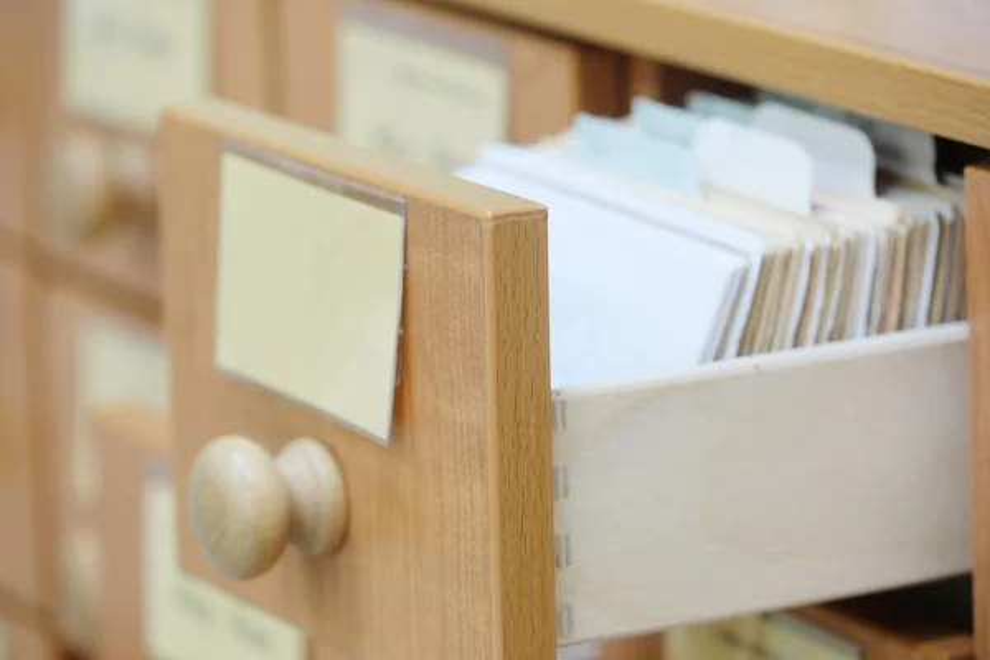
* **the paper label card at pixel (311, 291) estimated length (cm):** 8
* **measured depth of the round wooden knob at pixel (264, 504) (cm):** 74
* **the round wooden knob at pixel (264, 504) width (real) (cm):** 3
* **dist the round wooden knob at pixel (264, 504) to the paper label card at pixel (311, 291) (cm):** 6
